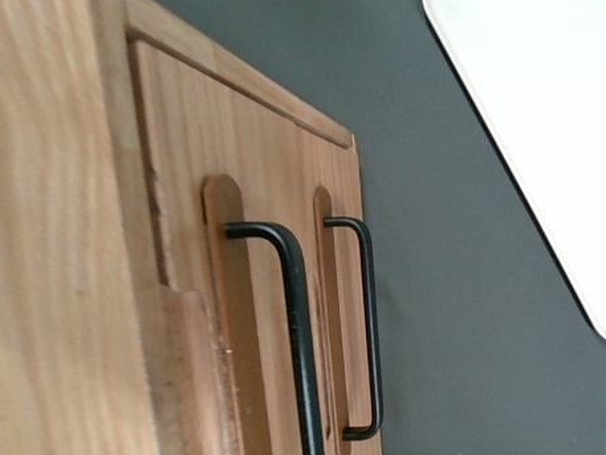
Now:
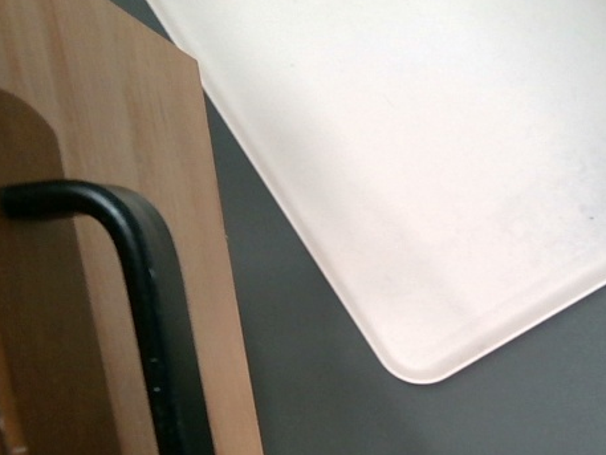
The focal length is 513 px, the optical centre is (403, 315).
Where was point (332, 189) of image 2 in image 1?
[568, 185]
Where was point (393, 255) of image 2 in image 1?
out of view
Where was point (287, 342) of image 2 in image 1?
[512, 307]
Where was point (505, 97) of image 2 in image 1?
out of view
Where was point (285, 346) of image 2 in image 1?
[510, 310]
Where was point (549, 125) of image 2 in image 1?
out of view
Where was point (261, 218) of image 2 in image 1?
[504, 205]
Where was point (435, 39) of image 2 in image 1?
out of view
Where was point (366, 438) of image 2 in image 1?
[569, 388]
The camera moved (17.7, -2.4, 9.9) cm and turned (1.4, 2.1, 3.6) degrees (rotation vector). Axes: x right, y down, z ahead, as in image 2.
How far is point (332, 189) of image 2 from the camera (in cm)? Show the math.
In image 1: (568, 185)
Lens distortion: small
Corrected for the turn = (568, 185) rotated by (-1.4, -2.1, -3.6) degrees = (539, 190)
Disparity in x = 539 − 332 = 207 px
Pixels from centre = 539 − 403 = 136 px
Depth = (focal length × move right − pixels from centre × move ahead) / disparity = (513 × 17.7 − 136 × 9.9) / 207 = (9080.1 − 1346.4) / 207 = 7733.7 / 207 = 37.4 cm
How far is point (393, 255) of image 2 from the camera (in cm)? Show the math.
In image 1: out of view, so can't triangulate
Depth ≈ 37.3 cm
